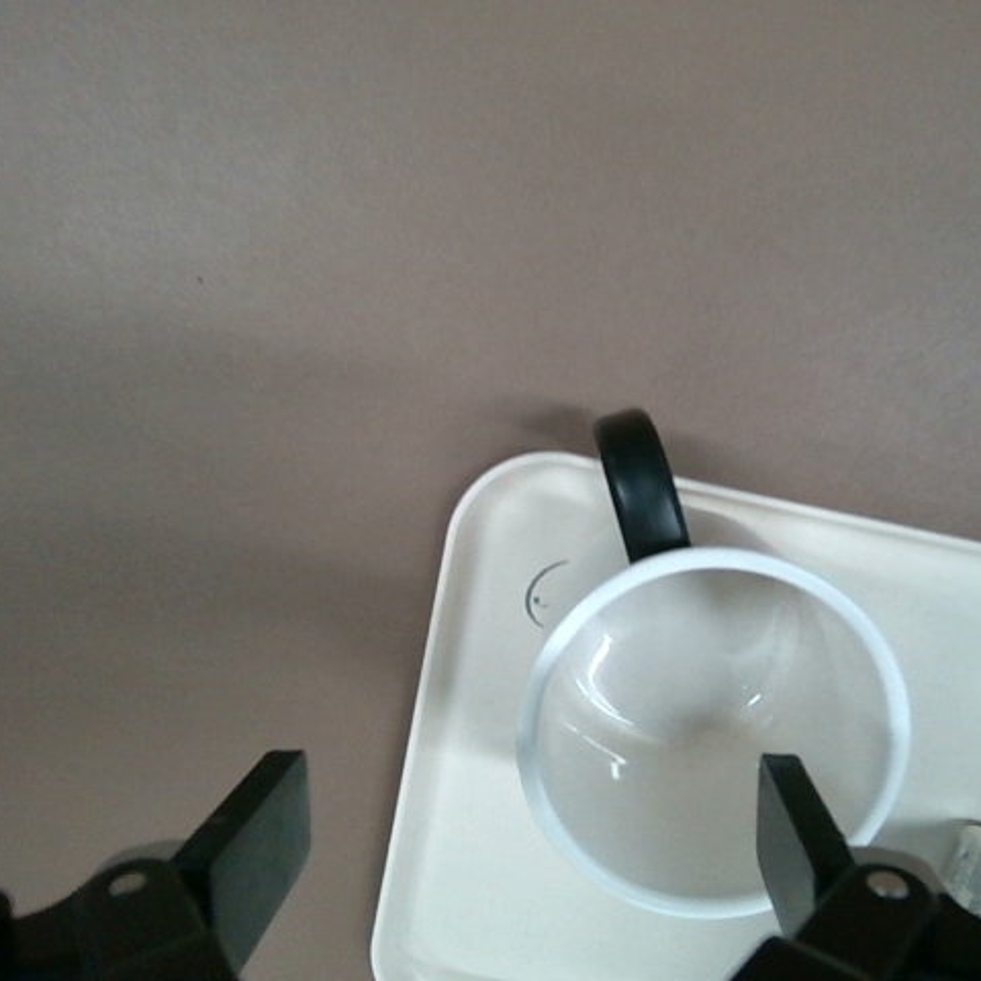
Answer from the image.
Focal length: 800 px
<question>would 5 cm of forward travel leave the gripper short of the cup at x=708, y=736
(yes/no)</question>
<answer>Yes</answer>
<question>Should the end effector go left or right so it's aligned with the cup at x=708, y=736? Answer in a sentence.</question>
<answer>To bring the tool in line with the cup at x=708, y=736, nudge it right.</answer>
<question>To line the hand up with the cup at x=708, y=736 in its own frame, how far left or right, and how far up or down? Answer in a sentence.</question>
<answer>The in-plane displacement from the gripper axis to the cup at x=708, y=736 amounts to 5.4 cm right and 3.1 cm down.</answer>
